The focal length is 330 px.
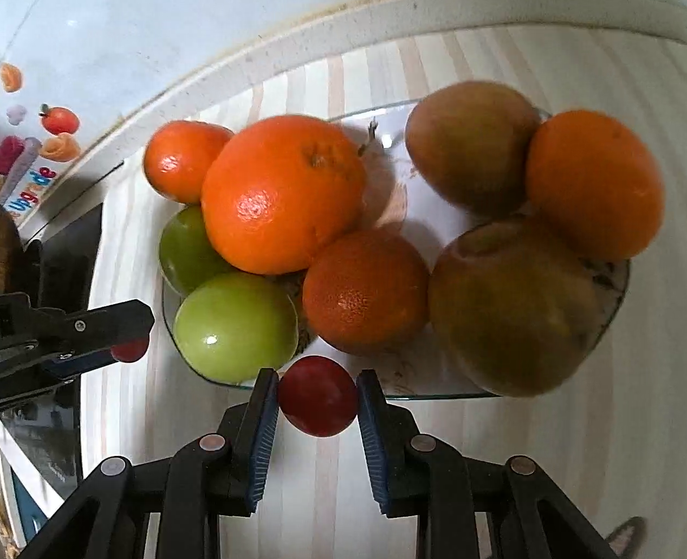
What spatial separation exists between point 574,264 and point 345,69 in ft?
0.780

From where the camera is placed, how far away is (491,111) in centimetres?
11.2

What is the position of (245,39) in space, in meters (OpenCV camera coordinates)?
(-0.082, -0.217, 0.235)

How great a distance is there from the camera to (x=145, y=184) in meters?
0.310

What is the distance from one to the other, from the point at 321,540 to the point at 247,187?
194 millimetres

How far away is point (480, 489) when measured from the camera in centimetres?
6.1

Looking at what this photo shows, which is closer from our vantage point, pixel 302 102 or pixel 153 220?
pixel 302 102

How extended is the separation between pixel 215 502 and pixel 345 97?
25.9 centimetres

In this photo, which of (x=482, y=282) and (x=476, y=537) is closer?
(x=476, y=537)

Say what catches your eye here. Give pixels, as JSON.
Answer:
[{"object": "striped tabletop", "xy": [644, 413]}, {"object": "glass plate", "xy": [427, 392]}]

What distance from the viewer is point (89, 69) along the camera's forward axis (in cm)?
21.6

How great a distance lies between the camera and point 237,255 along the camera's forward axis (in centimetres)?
14.6

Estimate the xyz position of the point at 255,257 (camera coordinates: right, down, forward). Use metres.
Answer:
(-0.038, -0.010, 0.144)

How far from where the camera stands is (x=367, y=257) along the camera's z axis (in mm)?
128

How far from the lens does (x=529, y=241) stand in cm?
9.8

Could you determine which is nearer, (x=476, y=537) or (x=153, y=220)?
(x=476, y=537)

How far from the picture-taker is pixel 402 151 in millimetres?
187

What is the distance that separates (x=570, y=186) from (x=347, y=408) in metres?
0.111
